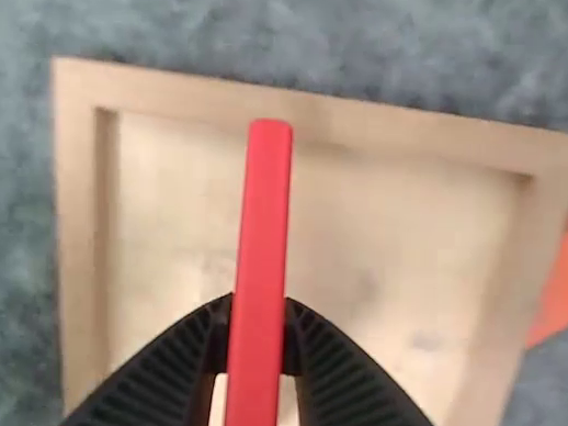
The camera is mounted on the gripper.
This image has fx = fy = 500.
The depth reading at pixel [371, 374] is 0.10 meters.
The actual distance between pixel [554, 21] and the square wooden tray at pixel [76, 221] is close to 0.12 meters.
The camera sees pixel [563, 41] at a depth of 0.12 meters.
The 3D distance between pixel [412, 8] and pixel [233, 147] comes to 0.05 meters.
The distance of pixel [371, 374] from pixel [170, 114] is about 0.07 meters.
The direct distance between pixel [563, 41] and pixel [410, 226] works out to 0.05 meters.
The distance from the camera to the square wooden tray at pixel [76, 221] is 0.13 meters.
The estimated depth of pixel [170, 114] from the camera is 0.12 meters.
